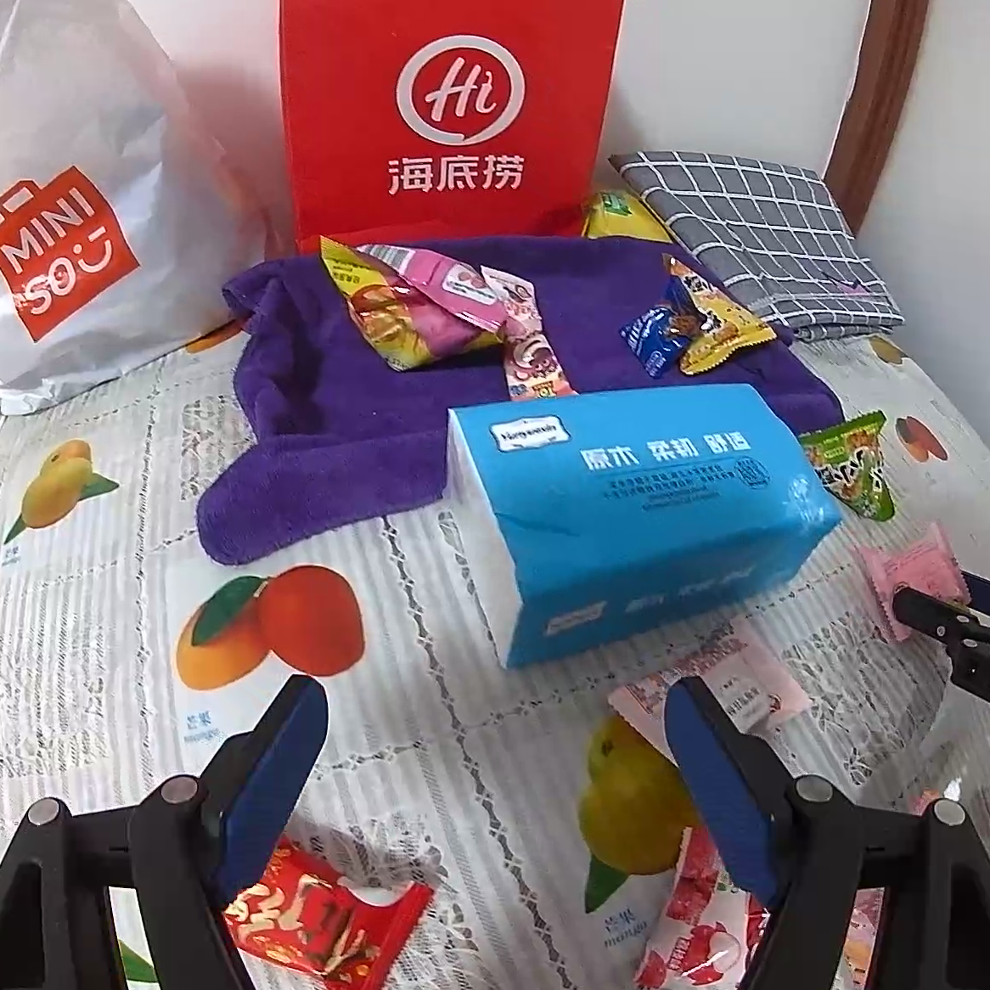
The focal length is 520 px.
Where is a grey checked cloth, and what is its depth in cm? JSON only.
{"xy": [766, 226], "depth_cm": 41.6}
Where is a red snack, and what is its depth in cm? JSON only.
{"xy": [303, 919], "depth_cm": 11.9}
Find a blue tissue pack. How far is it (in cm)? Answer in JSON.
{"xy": [610, 517], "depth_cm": 17.0}
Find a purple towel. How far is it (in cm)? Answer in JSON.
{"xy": [332, 464], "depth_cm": 20.4}
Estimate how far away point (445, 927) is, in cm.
14.0
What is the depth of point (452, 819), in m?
0.164
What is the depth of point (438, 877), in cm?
15.1
